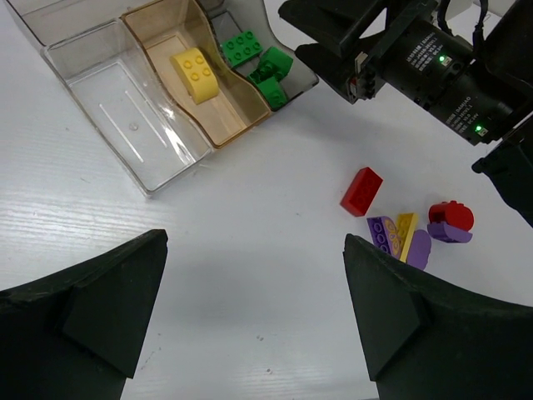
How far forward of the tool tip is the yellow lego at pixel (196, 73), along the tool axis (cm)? 27
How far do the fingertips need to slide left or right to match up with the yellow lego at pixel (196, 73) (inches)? 3 to the left
